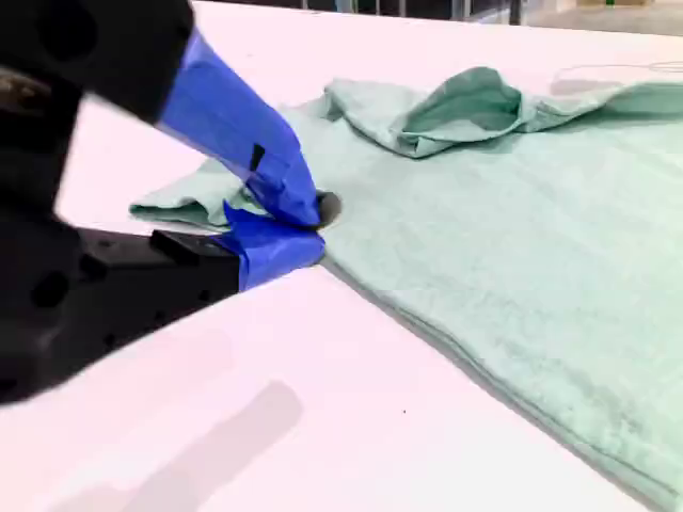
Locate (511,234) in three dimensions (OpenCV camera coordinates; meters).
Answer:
(0.064, -0.011, 0.162)

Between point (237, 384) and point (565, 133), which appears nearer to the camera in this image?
point (237, 384)

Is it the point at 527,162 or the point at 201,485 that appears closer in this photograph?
the point at 201,485

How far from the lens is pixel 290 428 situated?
11.4 cm

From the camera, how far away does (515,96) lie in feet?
0.739

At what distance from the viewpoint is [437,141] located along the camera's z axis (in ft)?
0.705

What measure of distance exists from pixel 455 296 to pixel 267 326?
64mm

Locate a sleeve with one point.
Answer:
(183,204)

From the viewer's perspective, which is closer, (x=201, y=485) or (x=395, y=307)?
(x=201, y=485)

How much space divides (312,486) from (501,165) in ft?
0.535

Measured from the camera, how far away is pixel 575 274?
142 millimetres

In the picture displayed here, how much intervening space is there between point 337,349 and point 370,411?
0.079ft

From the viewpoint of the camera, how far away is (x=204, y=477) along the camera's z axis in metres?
0.106

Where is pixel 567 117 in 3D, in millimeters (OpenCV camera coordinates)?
(118, -76, 221)

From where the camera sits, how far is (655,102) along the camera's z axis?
22.2 centimetres

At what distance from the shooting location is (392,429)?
11.0 centimetres

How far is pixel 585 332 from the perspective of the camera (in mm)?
124

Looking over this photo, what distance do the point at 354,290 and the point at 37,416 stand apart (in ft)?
0.351
